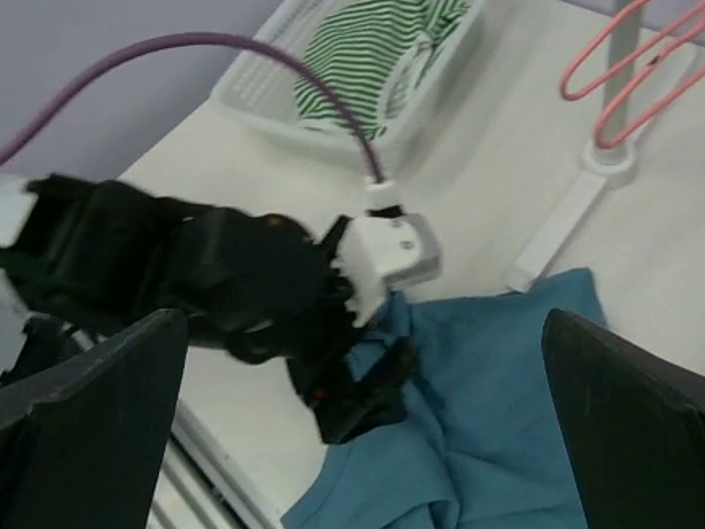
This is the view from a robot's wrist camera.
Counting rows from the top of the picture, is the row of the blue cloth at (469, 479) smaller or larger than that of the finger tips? The row number is larger for the blue cloth at (469, 479).
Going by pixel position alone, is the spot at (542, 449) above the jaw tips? No.
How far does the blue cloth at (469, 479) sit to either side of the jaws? Looks like 85mm to the right.
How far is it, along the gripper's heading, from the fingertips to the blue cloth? 103mm forward.
